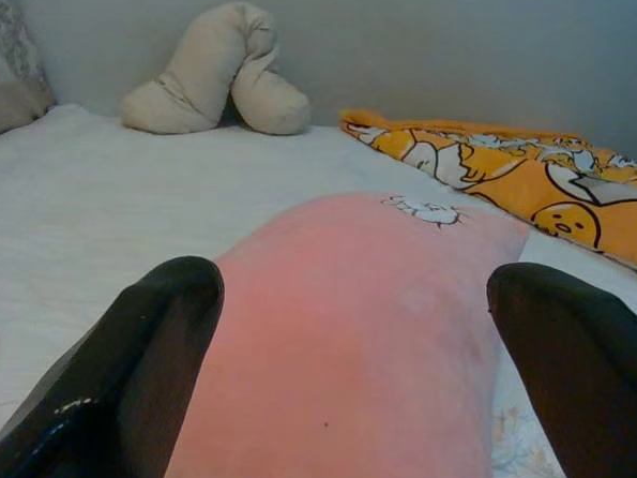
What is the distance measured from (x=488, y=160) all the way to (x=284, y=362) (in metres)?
0.729

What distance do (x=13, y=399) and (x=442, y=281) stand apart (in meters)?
0.323

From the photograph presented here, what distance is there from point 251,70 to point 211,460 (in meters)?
0.983

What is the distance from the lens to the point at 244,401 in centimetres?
20.2

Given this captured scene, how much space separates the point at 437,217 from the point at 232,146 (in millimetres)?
671

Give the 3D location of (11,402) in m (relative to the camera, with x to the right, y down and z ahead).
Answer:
(-0.225, 0.120, 0.320)

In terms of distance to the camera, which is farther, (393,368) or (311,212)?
(311,212)

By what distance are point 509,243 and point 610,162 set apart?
826mm

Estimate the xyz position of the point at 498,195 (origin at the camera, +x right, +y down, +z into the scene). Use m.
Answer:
(0.322, -0.077, 0.775)

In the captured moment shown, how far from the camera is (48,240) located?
21.12 inches

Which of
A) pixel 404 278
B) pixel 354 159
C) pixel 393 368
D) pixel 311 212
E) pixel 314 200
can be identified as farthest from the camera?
pixel 354 159

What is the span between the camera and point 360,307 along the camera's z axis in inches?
9.62

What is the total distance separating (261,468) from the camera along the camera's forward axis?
18.3 cm

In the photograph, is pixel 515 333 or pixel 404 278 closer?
pixel 515 333

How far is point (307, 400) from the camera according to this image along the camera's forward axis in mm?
201

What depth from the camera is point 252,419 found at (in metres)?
0.196

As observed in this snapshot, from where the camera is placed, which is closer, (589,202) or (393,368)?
(393,368)

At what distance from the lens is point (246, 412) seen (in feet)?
0.650

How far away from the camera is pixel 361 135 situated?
1.095m

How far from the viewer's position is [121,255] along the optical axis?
1.716ft

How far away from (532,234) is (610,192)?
0.402 ft

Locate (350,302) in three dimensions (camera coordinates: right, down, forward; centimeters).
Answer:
(1.8, 3.6, 24.5)

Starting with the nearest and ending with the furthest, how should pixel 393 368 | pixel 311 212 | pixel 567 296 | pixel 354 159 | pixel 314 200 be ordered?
1. pixel 567 296
2. pixel 393 368
3. pixel 311 212
4. pixel 314 200
5. pixel 354 159
